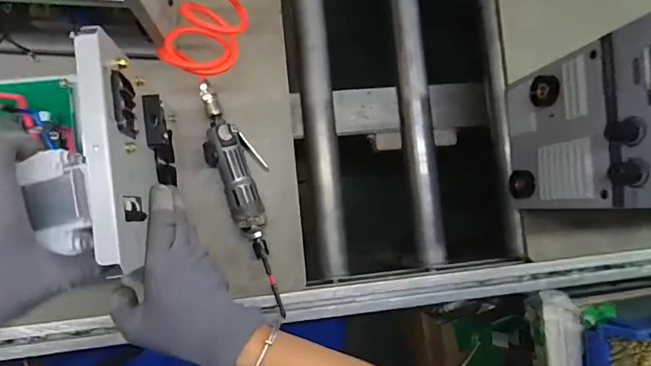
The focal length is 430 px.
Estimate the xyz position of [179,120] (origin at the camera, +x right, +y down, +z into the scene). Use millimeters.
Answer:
(-192, -82, 552)

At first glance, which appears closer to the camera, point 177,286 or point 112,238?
point 112,238

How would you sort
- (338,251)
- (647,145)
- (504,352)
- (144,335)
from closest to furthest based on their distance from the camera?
(144,335), (647,145), (338,251), (504,352)

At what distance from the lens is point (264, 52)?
1.912 ft

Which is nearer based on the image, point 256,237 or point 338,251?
point 256,237

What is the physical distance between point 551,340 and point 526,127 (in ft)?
0.99

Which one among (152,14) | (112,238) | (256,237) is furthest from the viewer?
(256,237)

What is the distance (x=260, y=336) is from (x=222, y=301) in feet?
0.14

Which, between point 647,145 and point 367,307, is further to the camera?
point 367,307

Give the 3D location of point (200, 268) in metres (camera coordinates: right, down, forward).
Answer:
(-0.107, 0.073, 0.364)

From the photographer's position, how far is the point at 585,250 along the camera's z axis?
70.4 centimetres

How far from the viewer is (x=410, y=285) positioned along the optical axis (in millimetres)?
603

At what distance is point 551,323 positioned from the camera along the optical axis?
610 millimetres

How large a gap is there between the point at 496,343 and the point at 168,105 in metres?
0.80

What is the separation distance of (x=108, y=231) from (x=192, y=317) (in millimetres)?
102

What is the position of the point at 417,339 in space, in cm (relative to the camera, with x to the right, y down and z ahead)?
(24.5, 41.7, 114.6)

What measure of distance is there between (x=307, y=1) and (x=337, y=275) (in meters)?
0.40

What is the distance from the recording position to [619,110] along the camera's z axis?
1.412ft

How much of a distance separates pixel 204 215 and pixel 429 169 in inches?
12.99

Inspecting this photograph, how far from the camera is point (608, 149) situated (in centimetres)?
44.1

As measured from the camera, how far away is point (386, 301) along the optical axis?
1.977ft

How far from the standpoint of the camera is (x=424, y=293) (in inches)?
24.37

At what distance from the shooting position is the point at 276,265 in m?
0.58
